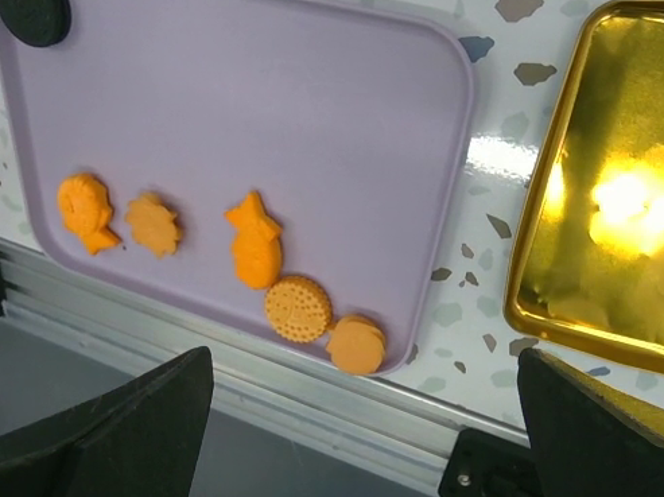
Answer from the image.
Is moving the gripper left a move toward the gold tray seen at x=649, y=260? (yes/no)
No.
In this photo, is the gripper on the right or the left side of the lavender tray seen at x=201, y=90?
Right.
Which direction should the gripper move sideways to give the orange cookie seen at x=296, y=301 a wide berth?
Right.
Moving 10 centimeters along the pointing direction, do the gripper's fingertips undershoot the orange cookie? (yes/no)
Yes.
